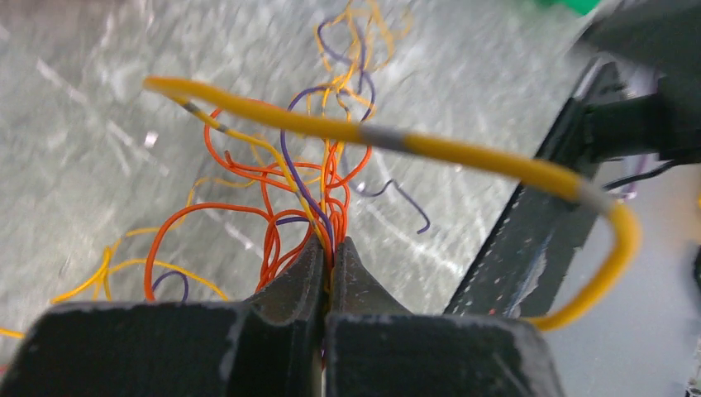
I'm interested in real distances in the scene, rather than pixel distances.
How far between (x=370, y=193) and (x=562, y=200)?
252 millimetres

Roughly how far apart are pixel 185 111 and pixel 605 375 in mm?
547

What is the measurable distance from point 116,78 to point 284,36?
0.108 meters

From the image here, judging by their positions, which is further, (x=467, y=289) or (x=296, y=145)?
(x=467, y=289)

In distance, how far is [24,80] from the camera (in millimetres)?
177

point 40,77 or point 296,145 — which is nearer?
point 40,77

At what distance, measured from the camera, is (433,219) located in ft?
1.011

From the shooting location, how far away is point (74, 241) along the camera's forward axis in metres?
0.186

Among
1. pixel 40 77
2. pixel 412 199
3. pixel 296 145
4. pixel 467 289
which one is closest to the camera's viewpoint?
pixel 40 77

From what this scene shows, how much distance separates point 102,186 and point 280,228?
0.104m

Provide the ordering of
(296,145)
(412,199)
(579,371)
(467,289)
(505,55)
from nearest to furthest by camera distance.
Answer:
(296,145)
(412,199)
(467,289)
(505,55)
(579,371)

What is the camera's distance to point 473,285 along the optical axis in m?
0.328

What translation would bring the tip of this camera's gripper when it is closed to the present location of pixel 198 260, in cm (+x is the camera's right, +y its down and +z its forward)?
(-8.5, 1.8, 6.6)

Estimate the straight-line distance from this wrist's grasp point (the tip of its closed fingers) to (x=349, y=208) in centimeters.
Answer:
11.9

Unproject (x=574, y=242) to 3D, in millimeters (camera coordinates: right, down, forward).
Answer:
(258, 48, 407)

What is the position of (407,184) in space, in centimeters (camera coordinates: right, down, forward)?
(4.7, -1.3, 29.5)

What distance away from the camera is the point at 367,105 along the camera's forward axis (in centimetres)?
27.7

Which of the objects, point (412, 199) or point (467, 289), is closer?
point (412, 199)

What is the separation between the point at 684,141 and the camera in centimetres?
32.0

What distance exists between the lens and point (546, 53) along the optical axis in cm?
39.6

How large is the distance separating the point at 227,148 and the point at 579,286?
416mm

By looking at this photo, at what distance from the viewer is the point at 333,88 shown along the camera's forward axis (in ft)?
0.862

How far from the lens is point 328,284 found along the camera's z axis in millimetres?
102

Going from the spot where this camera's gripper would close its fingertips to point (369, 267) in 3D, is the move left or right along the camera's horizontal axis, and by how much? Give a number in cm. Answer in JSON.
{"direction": "right", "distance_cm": 2.2}

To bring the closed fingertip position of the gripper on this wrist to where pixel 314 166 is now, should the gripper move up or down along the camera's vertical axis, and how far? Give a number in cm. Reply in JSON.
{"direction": "up", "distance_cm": 4.1}

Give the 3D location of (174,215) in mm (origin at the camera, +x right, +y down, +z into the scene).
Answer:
(-103, 9, 209)

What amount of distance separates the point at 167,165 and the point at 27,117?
0.218ft
